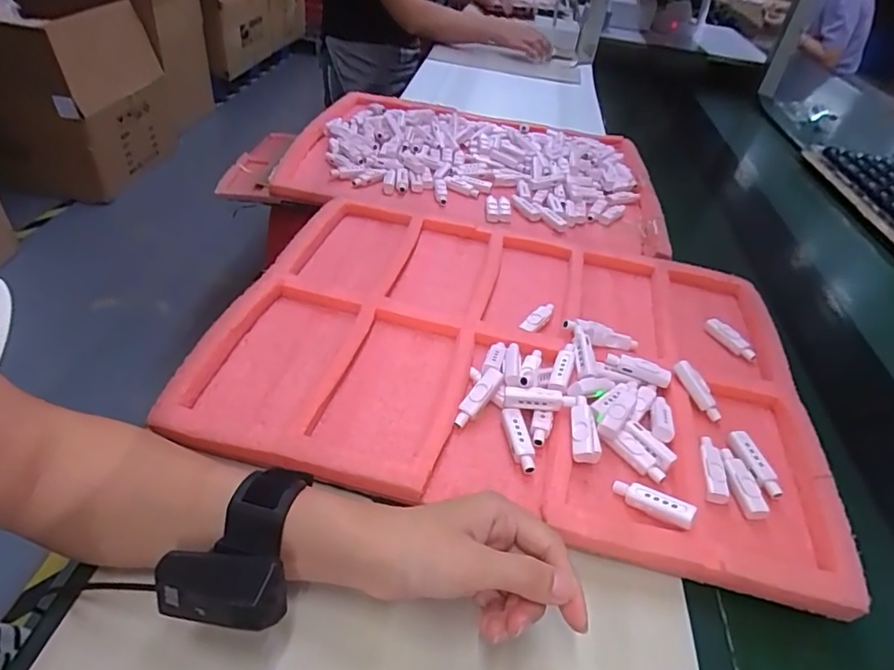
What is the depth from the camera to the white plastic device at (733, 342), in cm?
55.0
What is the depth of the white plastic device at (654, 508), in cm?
38.7
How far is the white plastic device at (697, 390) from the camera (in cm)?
47.2
